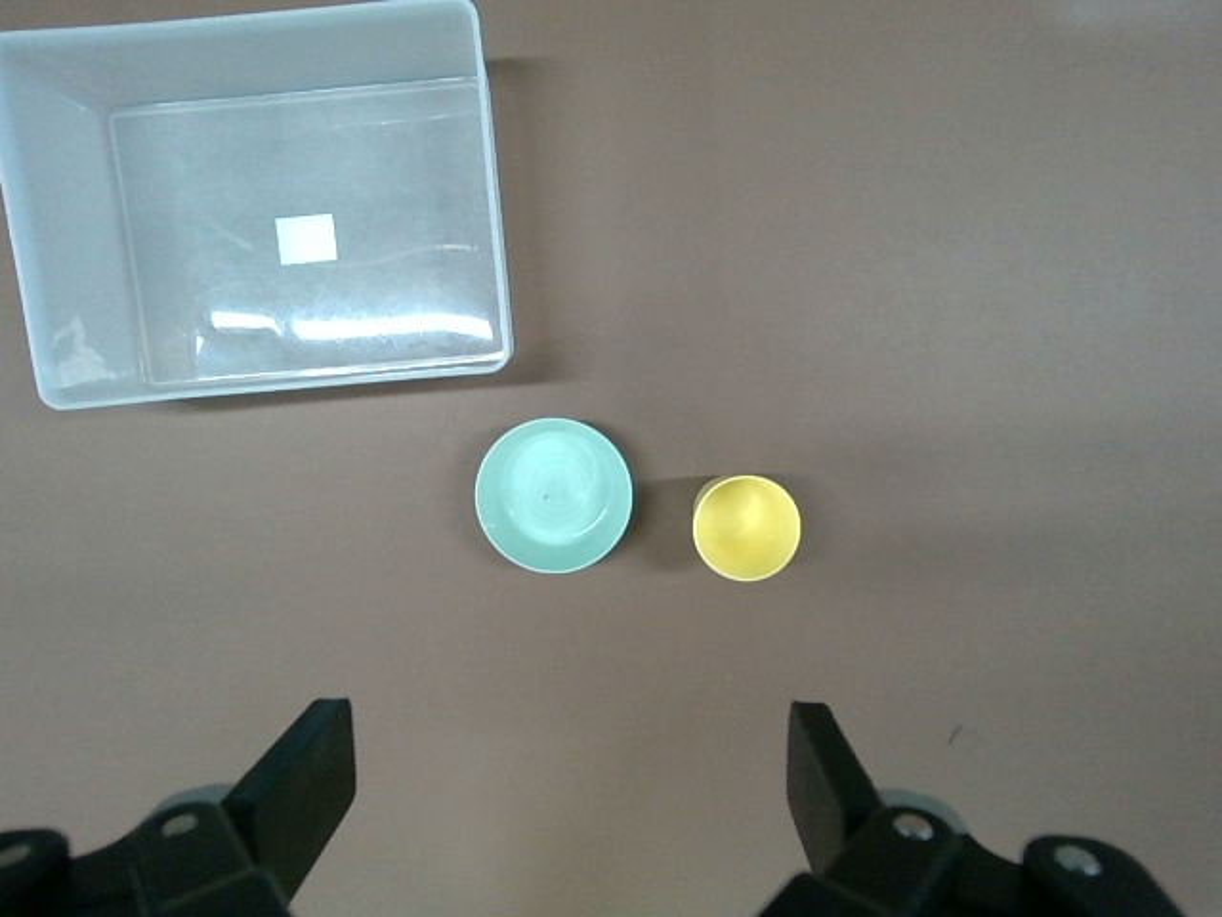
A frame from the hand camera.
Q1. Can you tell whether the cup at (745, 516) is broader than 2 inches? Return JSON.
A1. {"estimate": true}

